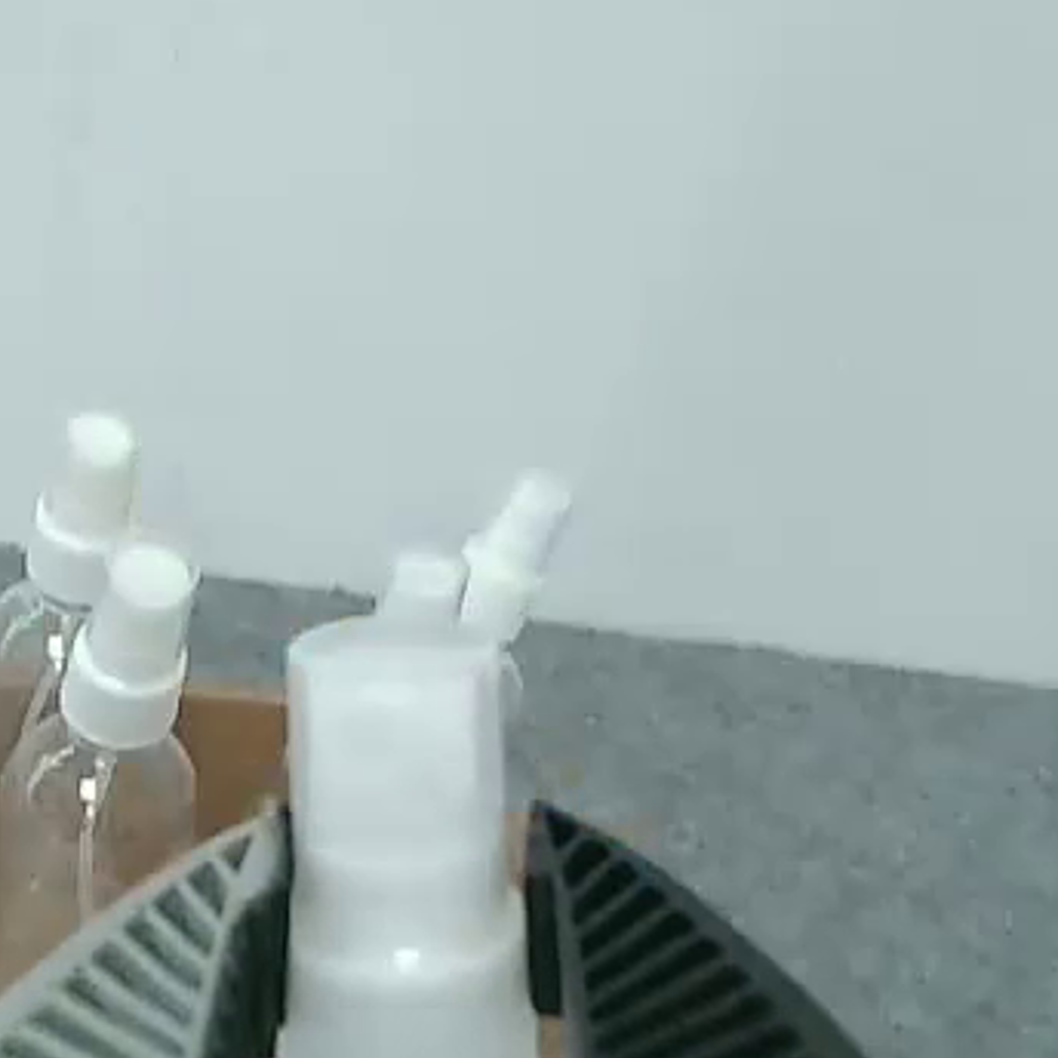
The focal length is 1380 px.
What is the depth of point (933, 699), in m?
0.644
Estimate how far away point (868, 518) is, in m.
0.610
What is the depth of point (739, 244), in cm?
52.1
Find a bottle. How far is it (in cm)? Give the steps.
Position in the image: (93, 813)
Endpoints: (5, 766), (193, 798)
Apparent size = sqrt((193 - 5)**2 + (798 - 766)**2) = 191 px
Actual size ~ 4.0 cm
Depth = focal length * actual size / apparent size = 1380 * 4.0 / 191 = 28.9 cm
